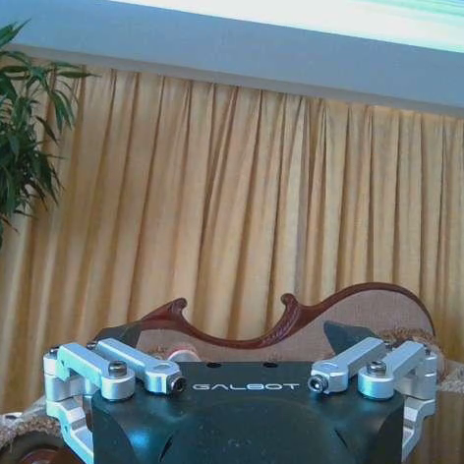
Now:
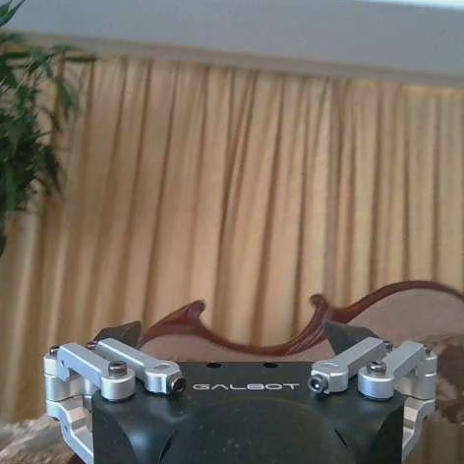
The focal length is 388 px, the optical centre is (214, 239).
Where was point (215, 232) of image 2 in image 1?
[196, 236]
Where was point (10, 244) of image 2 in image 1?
[4, 244]
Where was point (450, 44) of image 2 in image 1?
[408, 74]
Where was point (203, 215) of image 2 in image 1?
[185, 220]
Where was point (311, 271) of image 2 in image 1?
[283, 273]
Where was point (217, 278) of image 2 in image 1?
[198, 279]
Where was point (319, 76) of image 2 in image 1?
[295, 94]
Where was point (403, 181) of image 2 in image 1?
[368, 192]
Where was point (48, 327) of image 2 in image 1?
[37, 323]
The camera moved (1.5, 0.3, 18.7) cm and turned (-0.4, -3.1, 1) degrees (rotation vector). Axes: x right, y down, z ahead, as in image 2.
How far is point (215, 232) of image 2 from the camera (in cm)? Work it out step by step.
Match in image 1: (196, 236)
Lens distortion: small
Without the rotation = (196, 236) rotated by (0.4, 3.1, -1) degrees = (217, 233)
Parallax in x = 217 - 215 = 2 px, too small to triangulate
Estimated depth: about 232.7 cm
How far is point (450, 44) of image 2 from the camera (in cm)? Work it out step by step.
Match in image 1: (408, 74)
Lens distortion: small
Without the rotation = (408, 74) rotated by (0.4, 3.1, -1) degrees = (433, 62)
Parallax in y = 62 - 44 = 18 px
Pixels from centre = 62 - 239 = -177 px
Depth = (focal length * move down - pixels from centre * move ahead) / parallax = (388 * 0.3 - (-177) * 18.7) / 18 = (116.4 - (-3309.9)) / 18 = 3426.3 / 18 = 190.4 cm
